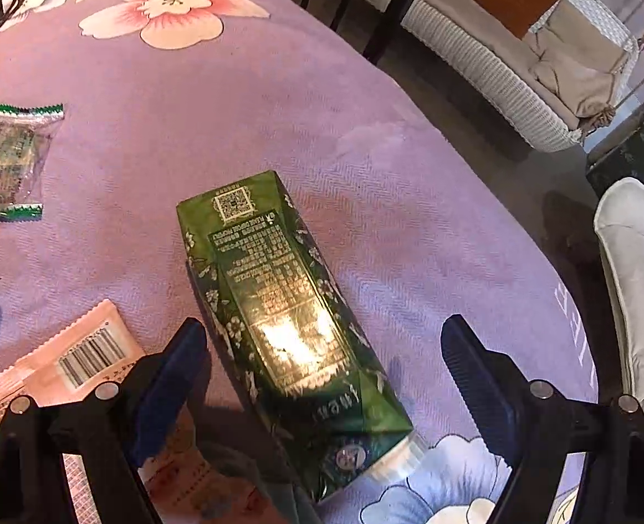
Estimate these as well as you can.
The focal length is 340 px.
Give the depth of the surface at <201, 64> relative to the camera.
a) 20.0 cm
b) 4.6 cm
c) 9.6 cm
a) 20.0 cm
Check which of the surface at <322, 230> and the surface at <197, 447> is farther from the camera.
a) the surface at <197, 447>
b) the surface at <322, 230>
b) the surface at <322, 230>
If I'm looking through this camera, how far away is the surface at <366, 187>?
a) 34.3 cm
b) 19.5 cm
b) 19.5 cm
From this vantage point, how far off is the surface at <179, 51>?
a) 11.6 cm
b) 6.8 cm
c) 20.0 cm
c) 20.0 cm
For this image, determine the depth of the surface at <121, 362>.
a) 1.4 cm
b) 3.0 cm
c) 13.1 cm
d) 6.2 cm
c) 13.1 cm
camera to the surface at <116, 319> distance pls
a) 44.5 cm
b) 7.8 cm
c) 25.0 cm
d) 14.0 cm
d) 14.0 cm
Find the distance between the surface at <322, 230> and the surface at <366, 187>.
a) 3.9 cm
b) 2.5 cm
a) 3.9 cm
